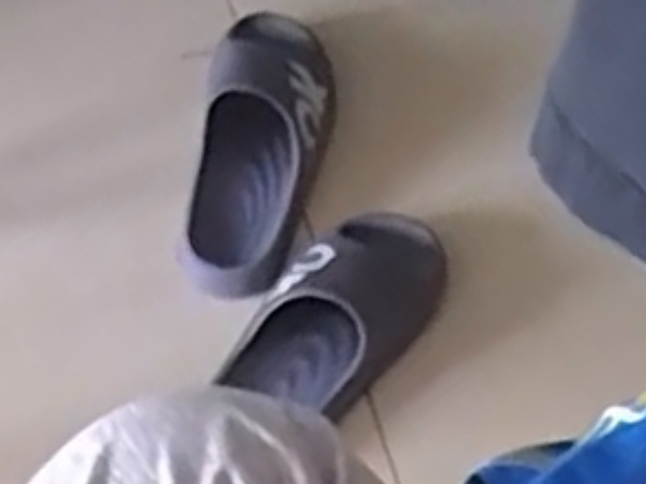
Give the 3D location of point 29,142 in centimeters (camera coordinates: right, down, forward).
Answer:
(-25.9, -8.8, 122.3)

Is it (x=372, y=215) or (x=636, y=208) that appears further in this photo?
(x=372, y=215)

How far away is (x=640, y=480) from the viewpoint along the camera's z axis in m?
0.57

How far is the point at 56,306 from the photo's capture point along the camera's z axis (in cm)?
114.9

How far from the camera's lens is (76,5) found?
1284 mm

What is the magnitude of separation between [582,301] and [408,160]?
0.615ft

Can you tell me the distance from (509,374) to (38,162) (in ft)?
1.46

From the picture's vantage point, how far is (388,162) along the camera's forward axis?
1.19 m

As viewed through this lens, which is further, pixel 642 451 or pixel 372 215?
pixel 372 215

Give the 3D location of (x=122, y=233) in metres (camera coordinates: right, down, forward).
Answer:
(-0.170, -0.008, 1.176)

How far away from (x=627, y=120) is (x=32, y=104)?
1017mm

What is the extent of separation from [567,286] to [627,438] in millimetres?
578

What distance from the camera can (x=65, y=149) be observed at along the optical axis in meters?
1.22

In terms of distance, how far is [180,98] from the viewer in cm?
122.9

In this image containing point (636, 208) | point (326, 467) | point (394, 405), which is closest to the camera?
point (636, 208)

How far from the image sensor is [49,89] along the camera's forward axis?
1.24 metres

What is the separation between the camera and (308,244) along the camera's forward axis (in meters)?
1.13

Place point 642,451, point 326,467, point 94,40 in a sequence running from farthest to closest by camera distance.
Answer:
point 94,40
point 642,451
point 326,467

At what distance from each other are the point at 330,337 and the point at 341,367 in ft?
0.09

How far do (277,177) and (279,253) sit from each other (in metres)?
0.06

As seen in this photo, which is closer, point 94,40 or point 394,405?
point 394,405

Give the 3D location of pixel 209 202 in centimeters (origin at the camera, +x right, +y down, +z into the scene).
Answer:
(-9.5, -3.3, 115.7)

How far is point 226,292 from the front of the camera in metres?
1.15
